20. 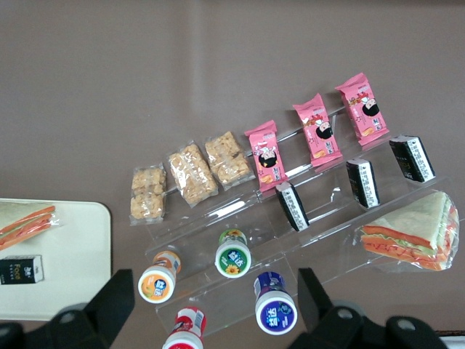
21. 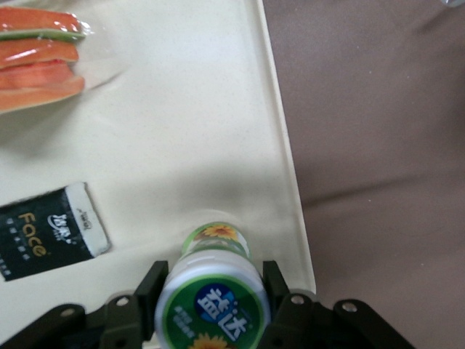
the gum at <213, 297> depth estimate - 12cm.
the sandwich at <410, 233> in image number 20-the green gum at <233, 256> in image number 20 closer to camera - The sandwich.
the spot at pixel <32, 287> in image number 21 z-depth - 23cm.
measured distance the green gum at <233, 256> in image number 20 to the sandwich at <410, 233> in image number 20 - 25cm.
